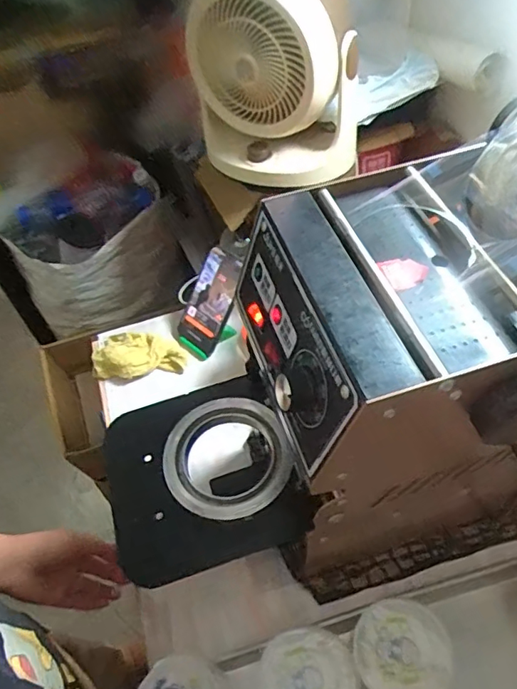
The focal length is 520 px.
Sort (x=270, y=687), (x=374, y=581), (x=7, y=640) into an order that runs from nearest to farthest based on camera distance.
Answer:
(x=7, y=640) < (x=270, y=687) < (x=374, y=581)

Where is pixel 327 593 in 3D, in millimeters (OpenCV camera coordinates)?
(81, 293, 614)

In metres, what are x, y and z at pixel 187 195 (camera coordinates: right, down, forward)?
(-0.153, -0.322, 1.130)

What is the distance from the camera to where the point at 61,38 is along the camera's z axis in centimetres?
101.9

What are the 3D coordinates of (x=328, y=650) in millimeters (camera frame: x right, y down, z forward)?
(67, 293, 500)

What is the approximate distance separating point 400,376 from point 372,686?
0.333m

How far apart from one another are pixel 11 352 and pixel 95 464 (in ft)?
2.732

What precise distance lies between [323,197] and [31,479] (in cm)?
141.8

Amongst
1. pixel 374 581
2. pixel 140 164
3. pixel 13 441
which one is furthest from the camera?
pixel 13 441

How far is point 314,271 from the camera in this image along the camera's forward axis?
0.388m

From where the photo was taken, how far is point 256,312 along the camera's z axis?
452mm

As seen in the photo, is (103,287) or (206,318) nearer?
(206,318)

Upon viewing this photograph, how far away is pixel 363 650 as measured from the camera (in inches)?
19.46

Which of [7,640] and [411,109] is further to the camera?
[411,109]

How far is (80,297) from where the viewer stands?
114.9cm

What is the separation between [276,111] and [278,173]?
9.6 cm

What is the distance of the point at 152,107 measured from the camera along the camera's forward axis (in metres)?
1.077

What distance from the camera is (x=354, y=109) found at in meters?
0.809

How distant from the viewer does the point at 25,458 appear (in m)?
1.565

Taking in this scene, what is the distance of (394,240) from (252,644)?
45.0 centimetres

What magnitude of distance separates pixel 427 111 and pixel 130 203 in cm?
60.4

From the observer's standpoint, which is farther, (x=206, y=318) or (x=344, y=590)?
(x=206, y=318)

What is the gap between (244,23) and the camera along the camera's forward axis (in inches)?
26.51
